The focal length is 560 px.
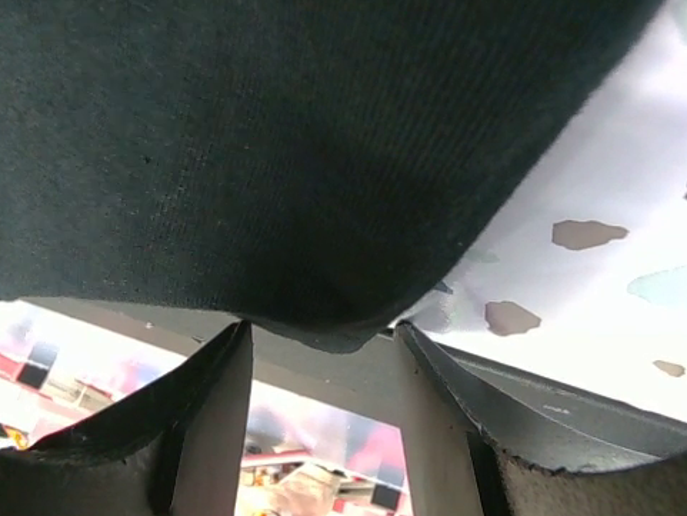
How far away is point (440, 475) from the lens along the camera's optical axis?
89 mm

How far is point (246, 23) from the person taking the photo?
6.0 centimetres

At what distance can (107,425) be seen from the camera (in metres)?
0.077

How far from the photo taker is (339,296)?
99 millimetres

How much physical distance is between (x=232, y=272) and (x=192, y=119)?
0.105 ft

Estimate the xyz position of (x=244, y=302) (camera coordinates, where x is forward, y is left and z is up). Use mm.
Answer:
(105, 19, -8)

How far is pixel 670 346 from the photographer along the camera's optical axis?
0.371ft

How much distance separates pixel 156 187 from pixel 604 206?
0.216 feet

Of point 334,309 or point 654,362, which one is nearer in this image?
point 334,309

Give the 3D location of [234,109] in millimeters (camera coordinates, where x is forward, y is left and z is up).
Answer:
(71, 14, 19)

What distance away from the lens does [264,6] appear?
5.8 centimetres

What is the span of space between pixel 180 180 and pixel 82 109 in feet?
0.056

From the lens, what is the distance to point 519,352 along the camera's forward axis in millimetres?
142

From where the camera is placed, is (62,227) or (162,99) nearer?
(162,99)

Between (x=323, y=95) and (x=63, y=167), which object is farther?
(x=63, y=167)

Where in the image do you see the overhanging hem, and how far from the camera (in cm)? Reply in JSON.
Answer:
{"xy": [317, 316], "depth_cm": 10.4}

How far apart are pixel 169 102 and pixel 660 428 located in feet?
0.499

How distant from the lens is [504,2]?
0.169ft
